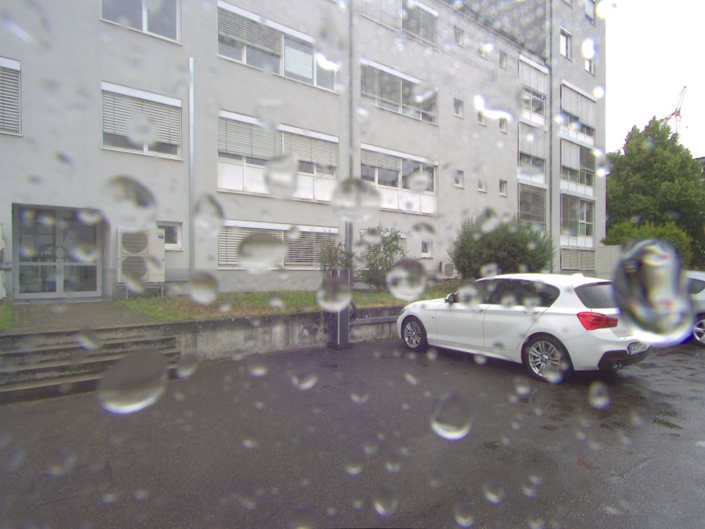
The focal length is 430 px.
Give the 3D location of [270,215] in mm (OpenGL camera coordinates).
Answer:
(-2555, 1474, -13790)

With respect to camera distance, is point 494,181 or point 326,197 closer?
point 326,197

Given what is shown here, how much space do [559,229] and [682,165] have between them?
17317 mm

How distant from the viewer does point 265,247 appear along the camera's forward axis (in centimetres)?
1376

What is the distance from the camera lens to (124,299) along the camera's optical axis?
10.4 m

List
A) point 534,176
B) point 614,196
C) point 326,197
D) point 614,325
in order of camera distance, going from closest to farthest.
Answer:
point 614,325, point 326,197, point 534,176, point 614,196

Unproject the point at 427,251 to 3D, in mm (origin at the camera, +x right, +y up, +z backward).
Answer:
(3208, 536, -18444)

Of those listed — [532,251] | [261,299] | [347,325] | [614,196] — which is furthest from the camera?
[614,196]

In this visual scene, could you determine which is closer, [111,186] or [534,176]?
[111,186]

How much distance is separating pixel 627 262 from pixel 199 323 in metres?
14.9

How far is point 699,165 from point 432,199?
29.2 m

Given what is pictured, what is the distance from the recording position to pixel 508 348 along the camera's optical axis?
628cm

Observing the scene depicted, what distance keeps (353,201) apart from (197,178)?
539 centimetres

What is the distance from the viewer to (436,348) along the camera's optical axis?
8267mm

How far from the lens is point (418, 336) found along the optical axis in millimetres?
7865

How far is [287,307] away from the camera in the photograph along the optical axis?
9.10m

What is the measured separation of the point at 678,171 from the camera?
107ft

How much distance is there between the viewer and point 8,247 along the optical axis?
9.90 meters

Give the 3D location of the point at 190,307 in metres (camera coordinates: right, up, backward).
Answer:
(-3.30, -0.84, -8.95)

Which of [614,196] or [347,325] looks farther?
[614,196]

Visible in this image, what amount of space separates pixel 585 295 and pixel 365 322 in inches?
176

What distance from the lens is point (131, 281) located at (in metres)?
10.9

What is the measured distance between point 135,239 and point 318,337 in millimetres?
5714
